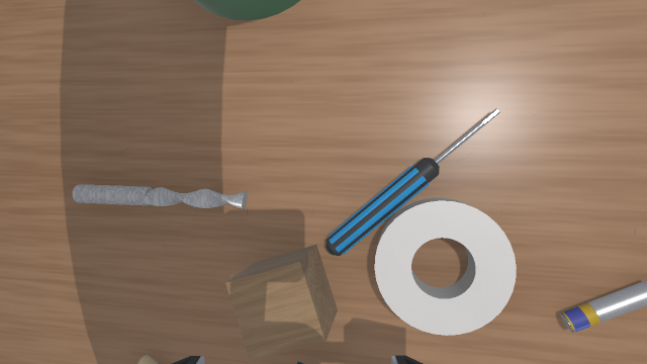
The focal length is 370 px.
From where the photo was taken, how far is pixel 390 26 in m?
0.211

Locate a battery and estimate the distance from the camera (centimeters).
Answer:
(606, 307), 18.8 centimeters

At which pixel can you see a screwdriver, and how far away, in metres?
(392, 197), 0.202 metres

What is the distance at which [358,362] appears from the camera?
22.2 centimetres

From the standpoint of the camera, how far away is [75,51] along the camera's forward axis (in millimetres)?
248

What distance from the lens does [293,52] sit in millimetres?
221

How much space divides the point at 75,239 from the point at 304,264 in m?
0.173

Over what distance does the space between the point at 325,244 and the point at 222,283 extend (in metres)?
0.071

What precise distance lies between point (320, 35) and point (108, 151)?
15.8cm

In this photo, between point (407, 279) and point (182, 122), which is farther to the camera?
point (182, 122)

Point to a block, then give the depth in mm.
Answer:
(283, 302), 185 mm

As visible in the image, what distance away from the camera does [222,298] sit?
0.236 meters

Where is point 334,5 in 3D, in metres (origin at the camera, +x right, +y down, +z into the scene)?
(0.006, -0.102, 0.216)

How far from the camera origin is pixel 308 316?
0.183 meters

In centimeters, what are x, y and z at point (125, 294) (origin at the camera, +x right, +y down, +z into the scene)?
(-13.2, 7.5, 24.9)

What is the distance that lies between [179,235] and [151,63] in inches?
4.40

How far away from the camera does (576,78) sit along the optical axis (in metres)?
0.195

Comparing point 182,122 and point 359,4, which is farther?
point 182,122

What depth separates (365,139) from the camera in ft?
0.708
